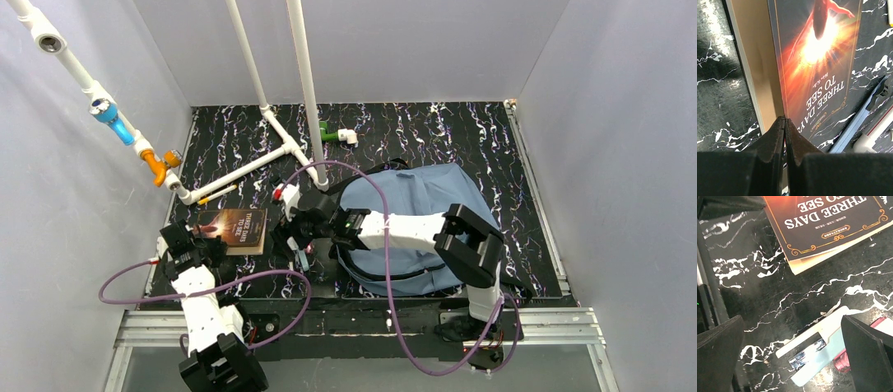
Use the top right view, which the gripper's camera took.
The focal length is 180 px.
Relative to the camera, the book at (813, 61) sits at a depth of 187 millimetres.
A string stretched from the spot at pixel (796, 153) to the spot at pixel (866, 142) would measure 374 millimetres.
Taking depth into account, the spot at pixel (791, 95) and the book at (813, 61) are 43 millimetres apart.
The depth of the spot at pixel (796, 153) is 74 millimetres.
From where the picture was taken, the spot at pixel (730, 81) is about 155 millimetres away.
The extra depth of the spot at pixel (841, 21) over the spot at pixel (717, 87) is 40 millimetres.
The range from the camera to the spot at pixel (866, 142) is 403 millimetres.
